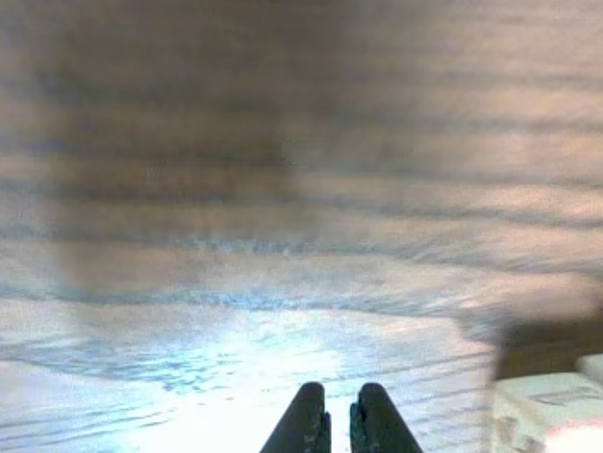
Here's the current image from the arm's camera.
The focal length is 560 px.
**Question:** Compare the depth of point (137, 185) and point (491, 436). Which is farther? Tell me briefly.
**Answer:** Point (491, 436) is farther.

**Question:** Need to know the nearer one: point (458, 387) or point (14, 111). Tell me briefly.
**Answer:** The nearer one is point (14, 111).

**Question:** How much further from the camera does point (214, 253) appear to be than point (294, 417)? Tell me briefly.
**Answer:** 57 millimeters.

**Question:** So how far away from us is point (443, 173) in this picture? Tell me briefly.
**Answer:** 145 millimeters, roughly.

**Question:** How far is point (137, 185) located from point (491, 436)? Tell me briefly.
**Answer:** Around 118 millimeters, point to point.

